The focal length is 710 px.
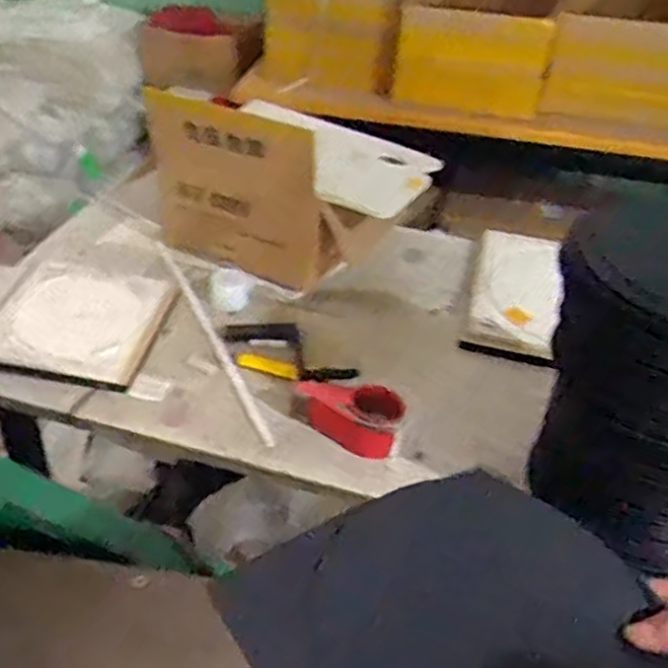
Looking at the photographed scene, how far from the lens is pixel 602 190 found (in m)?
2.233

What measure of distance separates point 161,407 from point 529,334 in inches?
23.78

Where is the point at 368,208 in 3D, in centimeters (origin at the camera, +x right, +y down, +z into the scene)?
(5.6, -20.2, 114.7)

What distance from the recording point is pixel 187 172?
3.977 feet

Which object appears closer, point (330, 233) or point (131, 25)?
point (330, 233)

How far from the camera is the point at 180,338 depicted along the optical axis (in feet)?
3.777

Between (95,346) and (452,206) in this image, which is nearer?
(95,346)

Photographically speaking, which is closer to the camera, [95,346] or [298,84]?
[95,346]

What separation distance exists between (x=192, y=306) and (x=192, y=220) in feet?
0.582

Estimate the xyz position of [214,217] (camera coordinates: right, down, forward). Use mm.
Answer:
(-214, -209, 1268)

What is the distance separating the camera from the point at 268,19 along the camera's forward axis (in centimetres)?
213.5

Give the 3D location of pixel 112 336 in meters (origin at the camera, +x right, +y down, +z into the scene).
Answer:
(-0.344, 0.005, 1.100)

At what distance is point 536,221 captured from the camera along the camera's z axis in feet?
8.194

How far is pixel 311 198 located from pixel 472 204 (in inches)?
49.78

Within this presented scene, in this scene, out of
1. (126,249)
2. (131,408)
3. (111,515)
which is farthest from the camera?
(126,249)

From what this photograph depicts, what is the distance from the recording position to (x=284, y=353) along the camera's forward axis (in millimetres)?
1103

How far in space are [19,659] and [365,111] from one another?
70.05 inches

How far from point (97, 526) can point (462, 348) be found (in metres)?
0.634

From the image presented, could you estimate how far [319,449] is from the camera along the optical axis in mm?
993

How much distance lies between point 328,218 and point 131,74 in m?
1.538

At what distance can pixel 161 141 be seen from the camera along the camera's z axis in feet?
3.906

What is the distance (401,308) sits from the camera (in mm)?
1259

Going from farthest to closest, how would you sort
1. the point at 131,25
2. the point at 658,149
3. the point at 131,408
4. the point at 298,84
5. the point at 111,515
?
1. the point at 131,25
2. the point at 298,84
3. the point at 658,149
4. the point at 131,408
5. the point at 111,515
